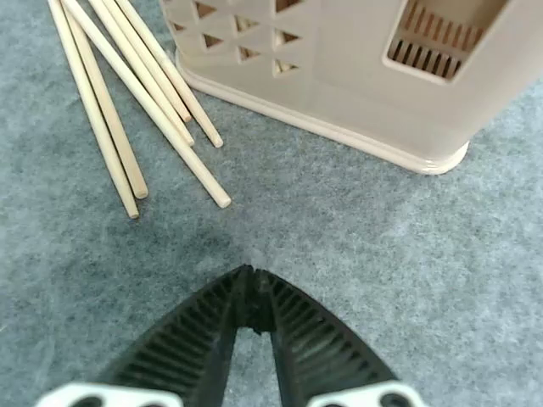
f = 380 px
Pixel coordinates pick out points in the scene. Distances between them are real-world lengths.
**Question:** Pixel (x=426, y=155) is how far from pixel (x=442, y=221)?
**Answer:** Approximately 29 mm.

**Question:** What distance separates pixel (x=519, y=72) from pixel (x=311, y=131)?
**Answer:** Approximately 86 mm.

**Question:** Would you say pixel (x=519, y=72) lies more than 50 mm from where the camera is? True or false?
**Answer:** True.

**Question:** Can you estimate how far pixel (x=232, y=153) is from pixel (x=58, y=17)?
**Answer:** Approximately 114 mm.

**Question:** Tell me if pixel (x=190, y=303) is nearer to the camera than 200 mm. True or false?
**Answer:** True.

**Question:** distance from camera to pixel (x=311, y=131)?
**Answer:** Approximately 176 mm.

